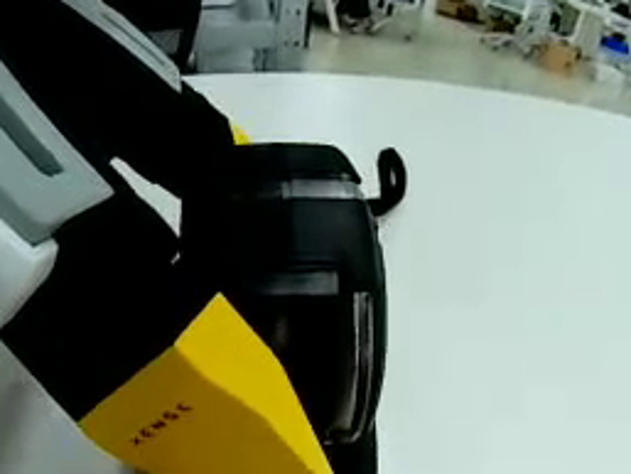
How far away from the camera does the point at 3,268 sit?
0.06m

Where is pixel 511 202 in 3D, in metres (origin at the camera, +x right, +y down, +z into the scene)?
(0.124, -0.024, 0.314)

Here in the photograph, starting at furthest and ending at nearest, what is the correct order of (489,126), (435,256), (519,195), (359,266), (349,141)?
(489,126), (349,141), (519,195), (435,256), (359,266)

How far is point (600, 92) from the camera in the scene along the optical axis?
370.5 centimetres

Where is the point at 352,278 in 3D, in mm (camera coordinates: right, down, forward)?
(7, 8, 96)

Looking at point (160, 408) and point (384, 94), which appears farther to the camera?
point (384, 94)

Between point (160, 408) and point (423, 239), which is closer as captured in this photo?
point (160, 408)

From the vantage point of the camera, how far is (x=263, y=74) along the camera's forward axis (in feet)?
1.68

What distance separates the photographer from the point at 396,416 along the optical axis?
174mm

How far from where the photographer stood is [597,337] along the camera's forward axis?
0.21 metres

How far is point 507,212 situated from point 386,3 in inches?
172.35

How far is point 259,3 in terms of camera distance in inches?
44.97

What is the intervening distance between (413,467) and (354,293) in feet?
0.30

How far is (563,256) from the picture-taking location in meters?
0.27

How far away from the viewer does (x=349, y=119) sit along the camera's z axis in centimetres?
41.2

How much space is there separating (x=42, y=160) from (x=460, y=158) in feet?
1.08

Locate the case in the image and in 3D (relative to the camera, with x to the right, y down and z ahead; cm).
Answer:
(317, 281), at (0.0, 0.8, 9.4)

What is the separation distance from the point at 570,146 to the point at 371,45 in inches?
153.21
